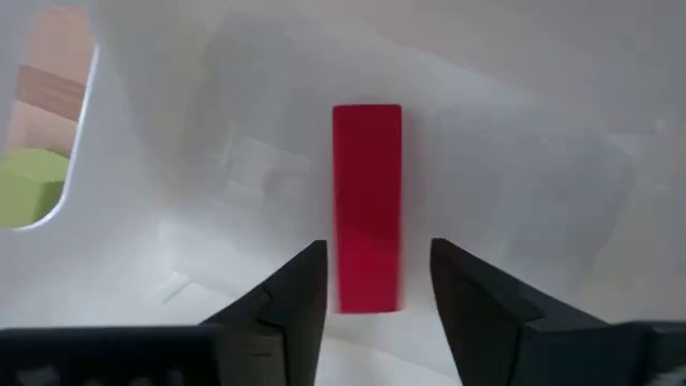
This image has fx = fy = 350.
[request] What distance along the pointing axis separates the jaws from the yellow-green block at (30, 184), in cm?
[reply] 2.5 cm
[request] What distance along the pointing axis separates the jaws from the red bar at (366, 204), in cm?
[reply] 2.3 cm
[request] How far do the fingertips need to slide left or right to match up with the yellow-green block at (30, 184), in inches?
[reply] 5.1 in left
